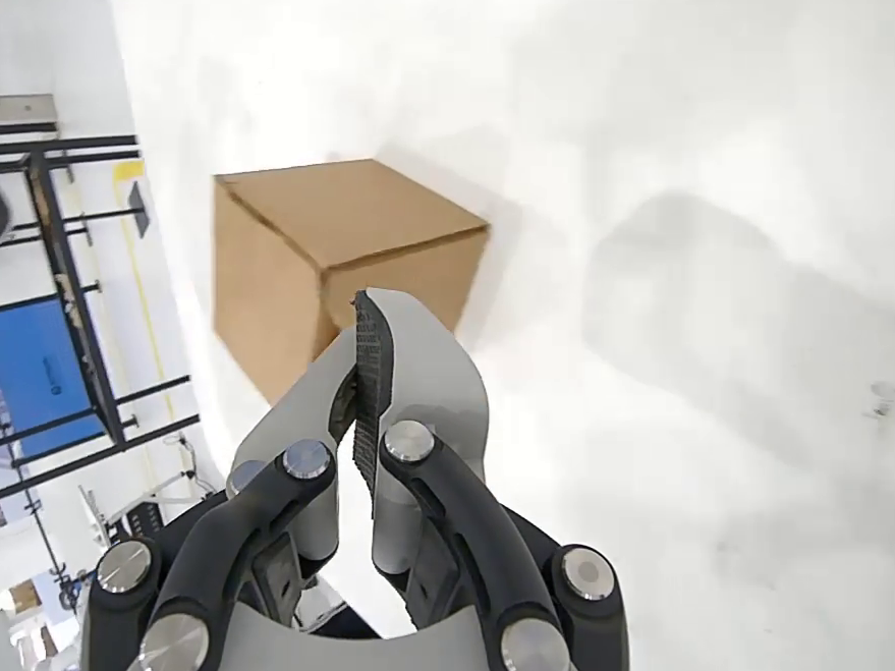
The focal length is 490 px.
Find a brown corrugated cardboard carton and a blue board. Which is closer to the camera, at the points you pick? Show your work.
Brown corrugated cardboard carton: pixel (303, 238), depth ≈ 16.5 cm
Blue board: pixel (32, 353), depth ≈ 346.4 cm
Depths: 16.5 < 346.4
Closer to the camera: brown corrugated cardboard carton
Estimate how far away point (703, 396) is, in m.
0.152
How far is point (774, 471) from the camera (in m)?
0.140
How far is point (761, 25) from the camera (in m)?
0.114
